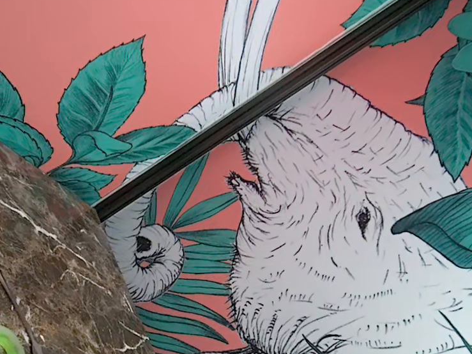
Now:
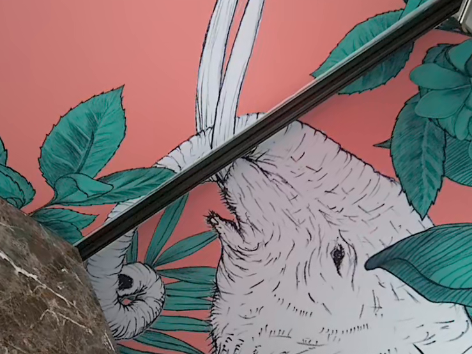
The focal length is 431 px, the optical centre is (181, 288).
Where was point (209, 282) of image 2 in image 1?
[229, 245]
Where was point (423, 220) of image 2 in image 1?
[455, 182]
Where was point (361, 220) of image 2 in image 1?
[389, 181]
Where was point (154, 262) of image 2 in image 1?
[174, 224]
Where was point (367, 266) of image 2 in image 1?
[394, 230]
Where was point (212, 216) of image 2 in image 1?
[233, 177]
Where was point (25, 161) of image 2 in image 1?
[43, 118]
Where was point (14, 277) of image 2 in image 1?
[34, 236]
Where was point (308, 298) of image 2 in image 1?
[331, 262]
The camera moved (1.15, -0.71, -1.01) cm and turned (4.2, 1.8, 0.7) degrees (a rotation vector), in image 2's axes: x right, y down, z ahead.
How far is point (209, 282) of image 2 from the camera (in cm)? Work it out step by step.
Same point in image 1: (229, 245)
Lens distortion: small
Without the rotation = (229, 245) rotated by (-4.2, -1.8, -0.7) degrees = (215, 276)
Shift in x = 215 - 209 = 6 px, too small to triangulate
Depth by eye ~ 93.3 cm
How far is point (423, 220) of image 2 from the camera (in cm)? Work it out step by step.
Same point in image 1: (455, 182)
Lens distortion: small, but non-square pixels can throw off triangulation
Depth by eye ~ 82.8 cm
